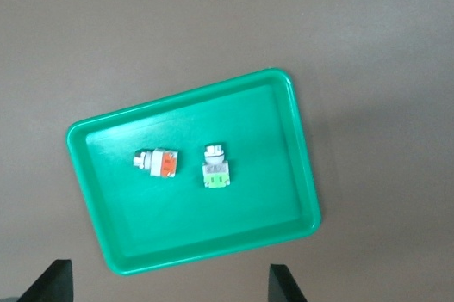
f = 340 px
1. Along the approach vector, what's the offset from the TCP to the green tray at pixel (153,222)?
Approximately 36.4 centimeters.
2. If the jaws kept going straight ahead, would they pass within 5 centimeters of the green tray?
No.
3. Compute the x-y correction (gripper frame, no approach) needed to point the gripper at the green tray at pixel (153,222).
Left by 5.2 centimeters and down by 7.5 centimeters.
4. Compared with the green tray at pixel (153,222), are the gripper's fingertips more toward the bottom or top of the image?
Bottom.
